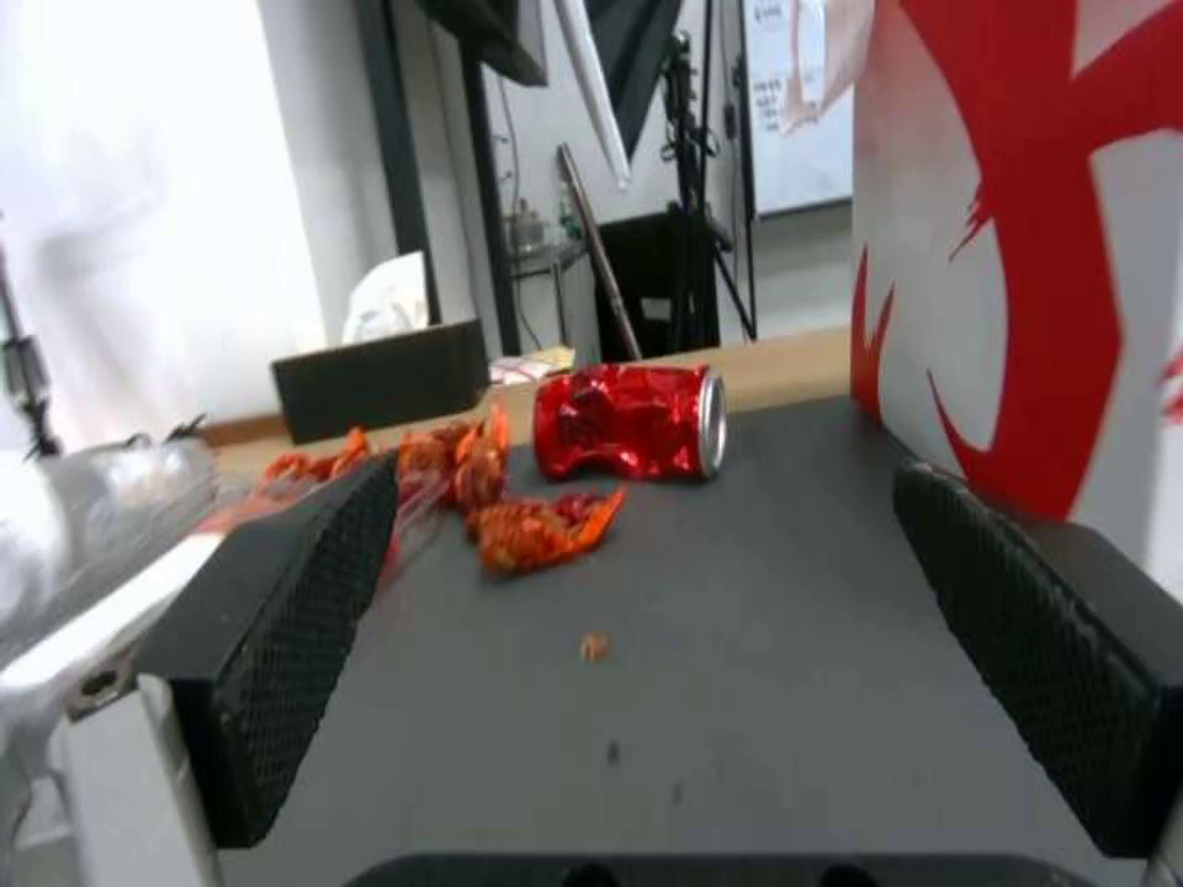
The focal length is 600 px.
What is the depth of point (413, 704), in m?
0.27
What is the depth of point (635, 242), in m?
2.69
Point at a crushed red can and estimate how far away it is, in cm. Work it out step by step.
Location: (647, 423)
Edge pixels: (534, 421), (725, 421)
Size in the image = 725 - 534 = 191 px
Actual size ≈ 14.4 cm
Depth = focal length · actual size / size in the image = 600 · 14.4 / 191 = 45.2 cm
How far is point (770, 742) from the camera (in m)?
0.21
